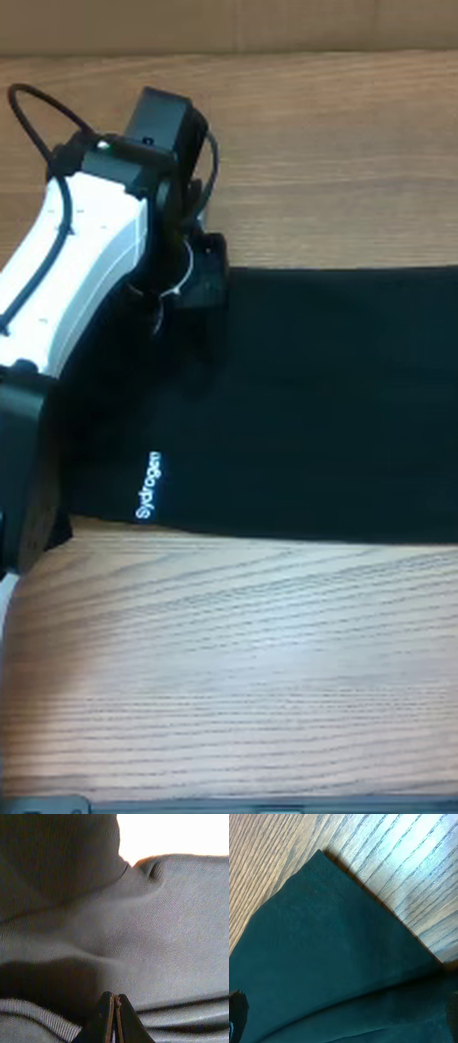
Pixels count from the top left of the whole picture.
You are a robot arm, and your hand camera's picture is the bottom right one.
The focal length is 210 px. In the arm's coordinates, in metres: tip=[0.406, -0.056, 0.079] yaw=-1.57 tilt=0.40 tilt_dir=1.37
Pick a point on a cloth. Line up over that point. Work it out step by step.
Cloth: pixel (322, 938)
Spot straight below the gripper: (388, 934)
Offset right in the image ≈ -0.059 m
Offset up in the image ≈ -0.012 m
Image right, in the arm's axes = (cos(yaw), sin(yaw)) = (cos(-1.57), sin(-1.57)) = (0.001, -1.000)
Image up, in the arm's axes = (-sin(yaw), cos(yaw)) = (1.000, 0.001)
Move = offset right × image right + offset up × image up = -0.059 × (0.001, -1.000) + (-0.012) × (1.000, 0.001) = (-0.012, 0.059) m
New position = tip + move = (0.406, -0.056) + (-0.012, 0.059) = (0.394, 0.003) m
Distance to move = √((-0.012)² + 0.059²) = 0.060 m
Lined up before the move (within 0.02 m)? 0.060 ≥ 0.02, so no
